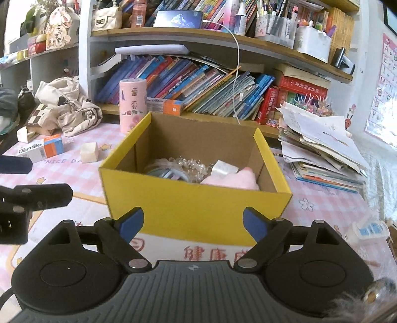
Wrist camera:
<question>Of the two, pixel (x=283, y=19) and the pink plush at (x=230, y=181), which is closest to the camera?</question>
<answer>the pink plush at (x=230, y=181)</answer>
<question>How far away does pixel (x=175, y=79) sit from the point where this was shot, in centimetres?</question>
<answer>about 59 centimetres</answer>
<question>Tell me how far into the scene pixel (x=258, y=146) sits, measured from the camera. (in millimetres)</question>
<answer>about 347 millimetres</answer>
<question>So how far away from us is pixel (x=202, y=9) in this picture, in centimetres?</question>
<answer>about 44 centimetres</answer>
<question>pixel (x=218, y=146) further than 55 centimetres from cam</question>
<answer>no</answer>
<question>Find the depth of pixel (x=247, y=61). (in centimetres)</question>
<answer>about 59 centimetres</answer>
